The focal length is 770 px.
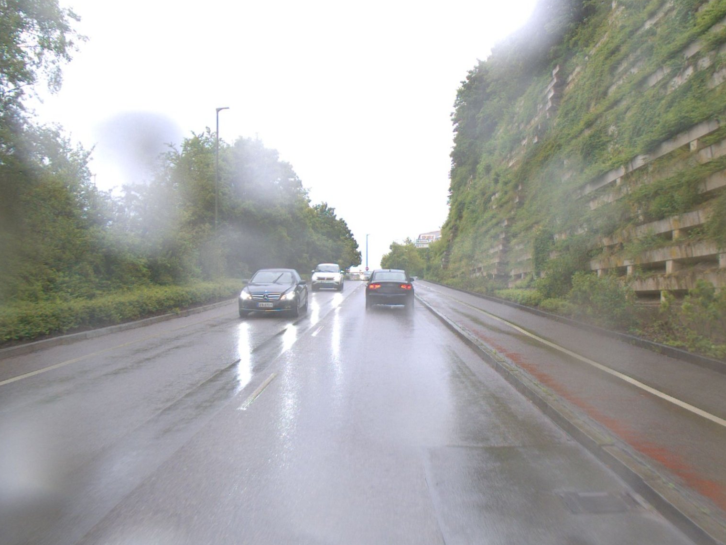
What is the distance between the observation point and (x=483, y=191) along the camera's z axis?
50.6 m

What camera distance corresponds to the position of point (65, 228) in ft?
61.2

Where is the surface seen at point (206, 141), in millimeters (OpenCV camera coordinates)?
(-10433, -8288, 51880)

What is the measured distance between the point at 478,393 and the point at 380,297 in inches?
690

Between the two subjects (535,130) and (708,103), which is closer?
(708,103)

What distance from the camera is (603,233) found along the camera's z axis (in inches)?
798

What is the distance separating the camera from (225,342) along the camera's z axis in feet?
49.6

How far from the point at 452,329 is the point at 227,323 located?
5786mm

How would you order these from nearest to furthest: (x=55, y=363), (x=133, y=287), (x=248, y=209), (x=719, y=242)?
(x=55, y=363) → (x=719, y=242) → (x=133, y=287) → (x=248, y=209)

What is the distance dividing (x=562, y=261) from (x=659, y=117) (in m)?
6.73

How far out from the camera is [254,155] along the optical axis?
4370 centimetres

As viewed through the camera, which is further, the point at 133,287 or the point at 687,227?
the point at 133,287

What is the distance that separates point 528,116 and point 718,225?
101 feet

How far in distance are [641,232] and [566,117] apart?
54.9ft

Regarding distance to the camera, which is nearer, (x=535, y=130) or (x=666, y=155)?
(x=666, y=155)

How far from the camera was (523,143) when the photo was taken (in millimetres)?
42967

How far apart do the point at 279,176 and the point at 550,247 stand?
2058cm

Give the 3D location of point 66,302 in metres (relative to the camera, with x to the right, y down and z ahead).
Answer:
(-6.08, 0.58, 16.11)

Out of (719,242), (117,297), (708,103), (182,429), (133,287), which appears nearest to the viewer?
(182,429)

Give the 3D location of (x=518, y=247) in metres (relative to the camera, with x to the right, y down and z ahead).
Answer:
(7.57, -1.19, 37.33)

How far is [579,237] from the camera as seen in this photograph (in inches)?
852

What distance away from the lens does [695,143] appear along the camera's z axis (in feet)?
51.3

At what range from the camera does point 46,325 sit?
47.1 feet
